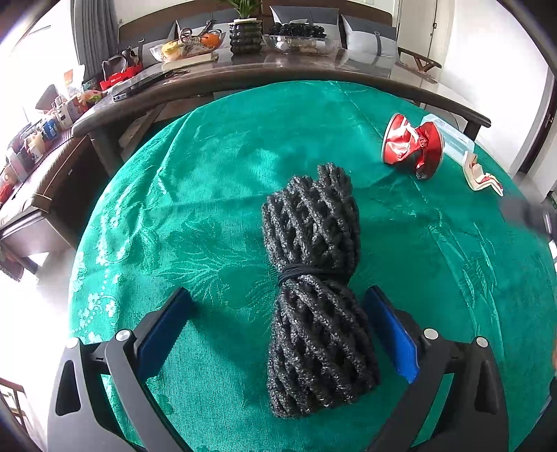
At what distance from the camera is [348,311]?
0.074 m

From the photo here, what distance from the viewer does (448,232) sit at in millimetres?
139

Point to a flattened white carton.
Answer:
[481,175]

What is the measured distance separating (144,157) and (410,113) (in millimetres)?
428

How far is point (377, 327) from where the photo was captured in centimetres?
9.1

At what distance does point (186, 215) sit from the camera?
0.147 meters

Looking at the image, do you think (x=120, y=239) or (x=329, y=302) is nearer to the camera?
(x=329, y=302)

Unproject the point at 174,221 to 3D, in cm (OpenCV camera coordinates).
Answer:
(-7.6, -0.8, 14.3)

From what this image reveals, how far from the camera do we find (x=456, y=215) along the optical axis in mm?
152

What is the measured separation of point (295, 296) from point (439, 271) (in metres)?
0.114

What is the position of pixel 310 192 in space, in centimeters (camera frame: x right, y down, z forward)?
(1.6, -2.0, 10.5)

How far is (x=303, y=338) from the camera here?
0.228ft

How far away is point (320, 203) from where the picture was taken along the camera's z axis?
100 millimetres

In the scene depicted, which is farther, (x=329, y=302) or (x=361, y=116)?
(x=361, y=116)

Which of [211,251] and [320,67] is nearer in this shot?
[211,251]

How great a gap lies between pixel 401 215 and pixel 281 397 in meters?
0.149

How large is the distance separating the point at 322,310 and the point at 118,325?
122 millimetres

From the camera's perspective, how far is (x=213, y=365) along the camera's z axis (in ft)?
0.301

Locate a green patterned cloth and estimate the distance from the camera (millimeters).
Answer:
(216, 181), 168 millimeters

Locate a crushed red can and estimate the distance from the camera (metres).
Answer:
(412,144), 0.136 metres

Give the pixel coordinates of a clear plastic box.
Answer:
[449, 137]
